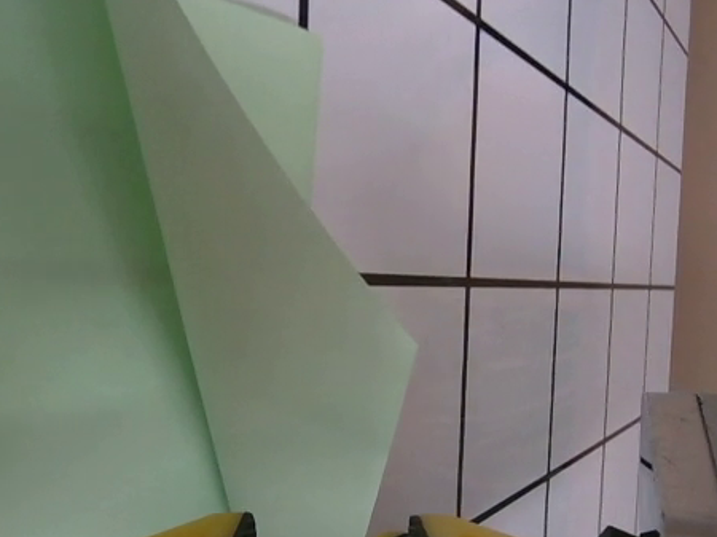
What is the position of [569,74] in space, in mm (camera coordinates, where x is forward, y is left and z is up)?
(333, -107, 98)

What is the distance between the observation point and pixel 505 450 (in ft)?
0.93

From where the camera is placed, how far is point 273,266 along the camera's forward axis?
0.13 m

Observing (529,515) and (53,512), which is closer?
(53,512)

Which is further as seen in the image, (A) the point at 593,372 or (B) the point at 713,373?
(B) the point at 713,373

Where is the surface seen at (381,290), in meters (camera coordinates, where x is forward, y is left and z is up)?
(0.202, -0.007, -0.007)

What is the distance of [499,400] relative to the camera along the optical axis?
0.908ft

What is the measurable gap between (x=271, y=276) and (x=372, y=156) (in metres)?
0.08

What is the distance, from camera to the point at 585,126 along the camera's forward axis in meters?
0.36

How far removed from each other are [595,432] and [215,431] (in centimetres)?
31.7

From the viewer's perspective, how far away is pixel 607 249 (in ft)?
1.31

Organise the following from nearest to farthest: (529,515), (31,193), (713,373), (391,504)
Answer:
(31,193)
(391,504)
(529,515)
(713,373)

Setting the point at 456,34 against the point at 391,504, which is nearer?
the point at 391,504

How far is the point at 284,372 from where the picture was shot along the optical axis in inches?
5.38

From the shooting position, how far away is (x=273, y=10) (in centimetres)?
16.1

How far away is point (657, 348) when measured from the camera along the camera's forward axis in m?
0.52

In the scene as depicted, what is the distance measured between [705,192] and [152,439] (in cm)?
62.9

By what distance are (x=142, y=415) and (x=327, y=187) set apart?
0.08 meters

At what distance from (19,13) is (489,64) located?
0.625 feet

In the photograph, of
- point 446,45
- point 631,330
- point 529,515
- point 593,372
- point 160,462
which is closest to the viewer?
point 160,462

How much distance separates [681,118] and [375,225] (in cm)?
46.6

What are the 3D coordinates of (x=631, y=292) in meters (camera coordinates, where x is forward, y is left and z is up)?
(0.448, -0.190, -0.017)

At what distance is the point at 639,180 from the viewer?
1.495ft
